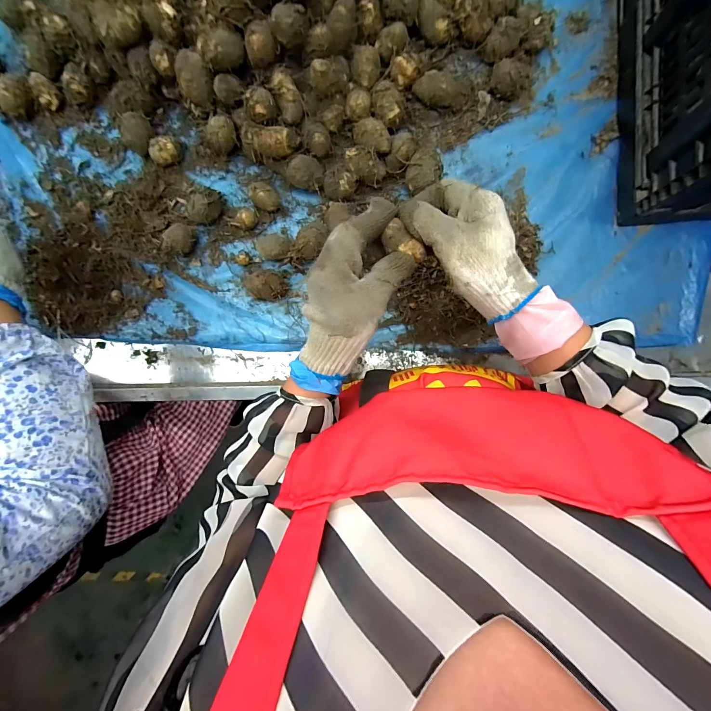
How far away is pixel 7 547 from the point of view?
26.3cm

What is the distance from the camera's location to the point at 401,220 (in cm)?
29.5

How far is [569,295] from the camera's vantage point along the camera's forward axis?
46.7 cm

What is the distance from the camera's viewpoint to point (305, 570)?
17.8cm

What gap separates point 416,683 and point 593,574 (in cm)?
8.9

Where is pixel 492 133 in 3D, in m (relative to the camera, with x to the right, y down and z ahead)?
(0.186, -0.303, 0.452)

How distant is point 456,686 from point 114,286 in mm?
578

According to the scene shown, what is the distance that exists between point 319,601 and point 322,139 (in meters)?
0.492

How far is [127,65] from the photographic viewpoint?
1.418 feet

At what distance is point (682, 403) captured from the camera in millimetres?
263

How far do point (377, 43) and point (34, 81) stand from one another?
1.546 feet

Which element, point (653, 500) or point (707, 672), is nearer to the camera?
point (707, 672)

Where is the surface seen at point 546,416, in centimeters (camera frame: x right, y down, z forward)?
(13.5, 4.3, 23.4)

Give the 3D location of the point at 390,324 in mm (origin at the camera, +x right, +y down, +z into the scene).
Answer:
(50, -44, 475)

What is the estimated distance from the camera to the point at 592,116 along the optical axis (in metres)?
0.446

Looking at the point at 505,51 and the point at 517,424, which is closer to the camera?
the point at 517,424

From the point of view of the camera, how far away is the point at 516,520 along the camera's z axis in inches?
6.86

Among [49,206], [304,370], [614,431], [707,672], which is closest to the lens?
[707,672]

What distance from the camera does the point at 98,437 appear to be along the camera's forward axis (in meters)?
0.348

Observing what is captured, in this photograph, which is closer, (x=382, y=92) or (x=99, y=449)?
(x=99, y=449)

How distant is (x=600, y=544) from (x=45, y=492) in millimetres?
408

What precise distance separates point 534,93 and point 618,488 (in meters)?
0.515

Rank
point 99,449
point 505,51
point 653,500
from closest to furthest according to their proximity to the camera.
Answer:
point 653,500 < point 99,449 < point 505,51
